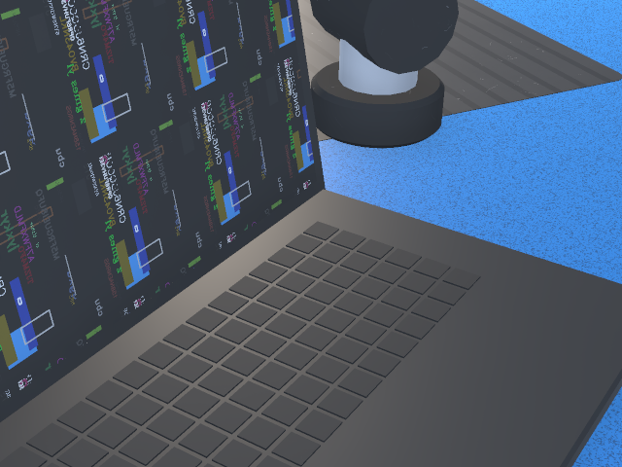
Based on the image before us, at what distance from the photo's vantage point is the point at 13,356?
1.580 feet

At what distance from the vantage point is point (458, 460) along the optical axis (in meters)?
0.464

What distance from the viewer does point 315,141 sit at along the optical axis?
0.670 metres

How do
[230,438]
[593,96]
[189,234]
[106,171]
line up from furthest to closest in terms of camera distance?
1. [593,96]
2. [189,234]
3. [106,171]
4. [230,438]

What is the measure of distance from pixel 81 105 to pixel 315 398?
18.0 centimetres

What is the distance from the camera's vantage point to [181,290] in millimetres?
577

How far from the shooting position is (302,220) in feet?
2.128

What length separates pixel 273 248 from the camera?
0.619m

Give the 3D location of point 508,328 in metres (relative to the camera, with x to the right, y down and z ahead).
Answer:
(0.105, 0.050, 0.553)

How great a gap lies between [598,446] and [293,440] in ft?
0.479

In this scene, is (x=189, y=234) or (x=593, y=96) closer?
(x=189, y=234)

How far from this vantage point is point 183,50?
553 millimetres

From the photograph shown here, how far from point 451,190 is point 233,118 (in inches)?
7.33

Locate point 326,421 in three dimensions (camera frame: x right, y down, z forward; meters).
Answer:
(0.007, 0.088, 0.484)

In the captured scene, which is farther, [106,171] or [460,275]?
[460,275]

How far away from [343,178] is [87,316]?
258mm

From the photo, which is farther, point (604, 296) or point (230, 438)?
point (604, 296)

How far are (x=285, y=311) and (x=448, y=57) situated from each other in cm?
44.0

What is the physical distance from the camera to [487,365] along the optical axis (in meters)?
0.525

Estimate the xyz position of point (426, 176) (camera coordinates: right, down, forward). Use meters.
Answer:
(0.081, -0.040, 0.729)

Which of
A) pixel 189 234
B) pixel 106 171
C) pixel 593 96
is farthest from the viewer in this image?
pixel 593 96

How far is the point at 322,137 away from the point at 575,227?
0.207m

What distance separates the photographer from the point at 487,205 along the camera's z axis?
0.694 metres
